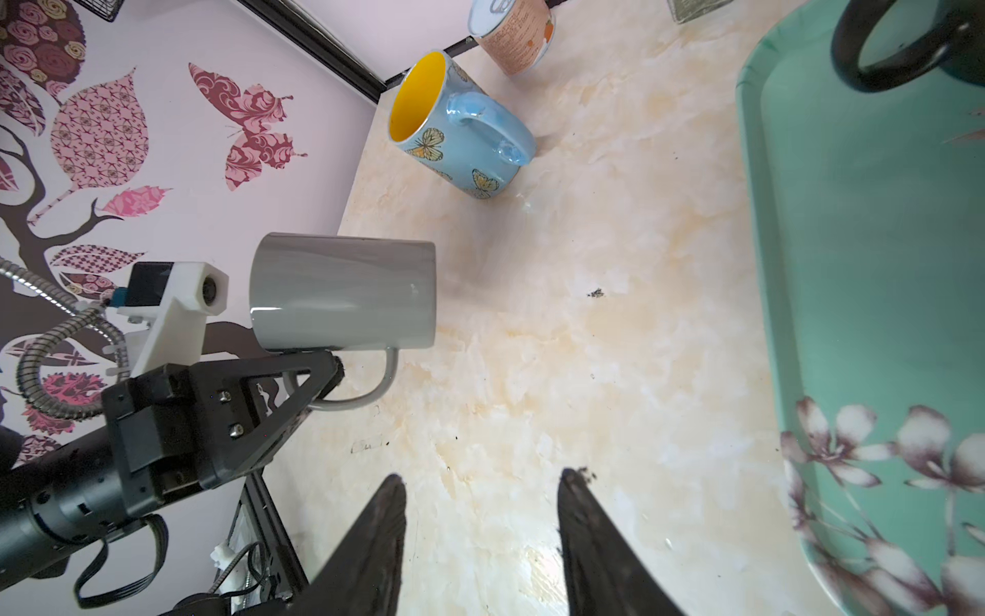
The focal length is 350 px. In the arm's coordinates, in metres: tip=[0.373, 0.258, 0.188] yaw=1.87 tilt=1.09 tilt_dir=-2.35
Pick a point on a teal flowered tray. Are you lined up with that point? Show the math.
Teal flowered tray: pixel (878, 268)
Spot straight below the gripper: (664, 472)
Gap right in the image ≈ 0.120 m
Gap up in the image ≈ 0.086 m
Image right, in the arm's axes = (cos(yaw), sin(yaw)) = (cos(1.87), sin(1.87)) = (-0.295, 0.956)
Image up, in the arm's axes = (-sin(yaw), cos(yaw)) = (-0.956, -0.295)
Move = gap right · image right + gap up · image up = 0.120 · (-0.295, 0.956) + 0.086 · (-0.956, -0.295) = (-0.118, 0.089) m
Goal = tip + move = (0.373, 0.258) + (-0.118, 0.089) = (0.255, 0.347) m
Distance to move = √((-0.118)² + 0.089²) = 0.148 m
Lined up (within 0.02 m)? 0.148 ≥ 0.02, so no
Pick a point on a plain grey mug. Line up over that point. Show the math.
Plain grey mug: pixel (345, 291)
Spot straight below the gripper: (664, 472)
Gap right in the image ≈ -0.115 m
Gap up in the image ≈ 0.095 m
Image right, in the arm's axes = (cos(yaw), sin(yaw)) = (cos(1.87), sin(1.87)) = (-0.295, 0.956)
Image up, in the arm's axes = (-sin(yaw), cos(yaw)) = (-0.956, -0.295)
Move = gap right · image right + gap up · image up = -0.115 · (-0.295, 0.956) + 0.095 · (-0.956, -0.295) = (-0.057, -0.138) m
Goal = tip + move = (0.373, 0.258) + (-0.057, -0.138) = (0.316, 0.120) m
Distance to move = √((-0.057)² + (-0.138)²) = 0.149 m
Lined up before moving (within 0.02 m)? 0.149 ≥ 0.02, so no
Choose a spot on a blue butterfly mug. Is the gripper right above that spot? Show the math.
Blue butterfly mug: pixel (457, 134)
Spot straight below the gripper: (664, 472)
Gap right in the image ≈ -0.086 m
Gap up in the image ≈ 0.248 m
Image right, in the arm's axes = (cos(yaw), sin(yaw)) = (cos(1.87), sin(1.87)) = (-0.295, 0.956)
Image up, in the arm's axes = (-sin(yaw), cos(yaw)) = (-0.956, -0.295)
Move = gap right · image right + gap up · image up = -0.086 · (-0.295, 0.956) + 0.248 · (-0.956, -0.295) = (-0.212, -0.155) m
Goal = tip + move = (0.373, 0.258) + (-0.212, -0.155) = (0.161, 0.103) m
Distance to move = √((-0.212)² + (-0.155)²) = 0.263 m
Lined up (within 0.02 m)? 0.263 ≥ 0.02, so no
